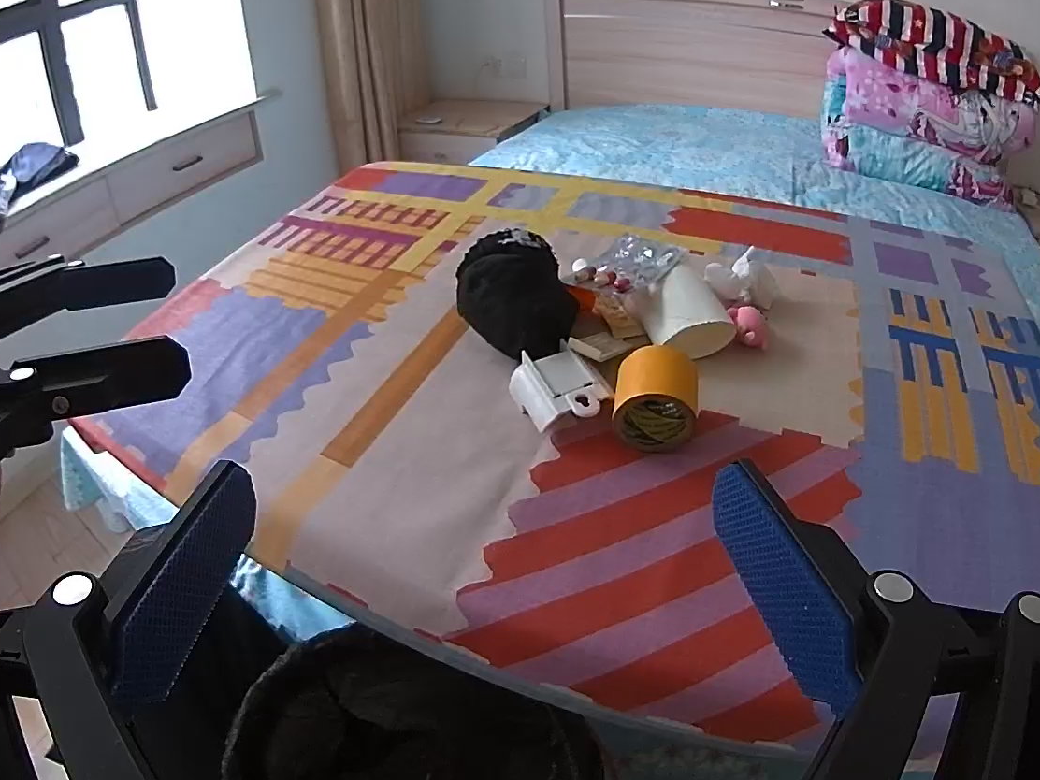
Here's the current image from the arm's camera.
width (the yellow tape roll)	0.044 m
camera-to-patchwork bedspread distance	0.302 m
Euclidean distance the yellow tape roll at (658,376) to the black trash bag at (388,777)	0.373 m
